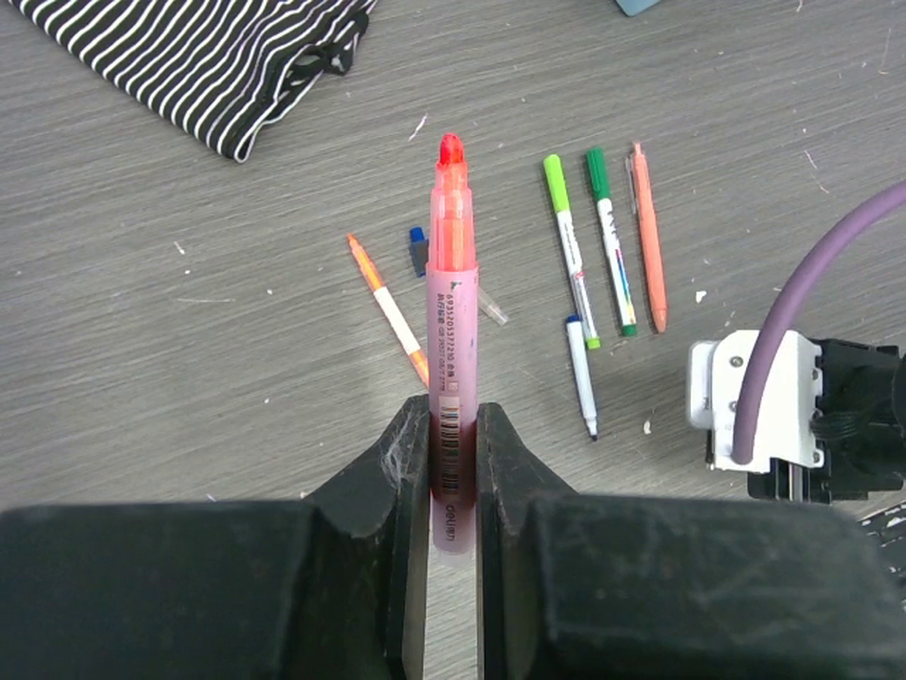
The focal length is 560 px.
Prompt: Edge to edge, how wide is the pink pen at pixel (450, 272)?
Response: 1 cm.

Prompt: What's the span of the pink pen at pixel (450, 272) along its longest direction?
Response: 9 cm.

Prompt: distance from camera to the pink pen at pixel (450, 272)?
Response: 11 cm.

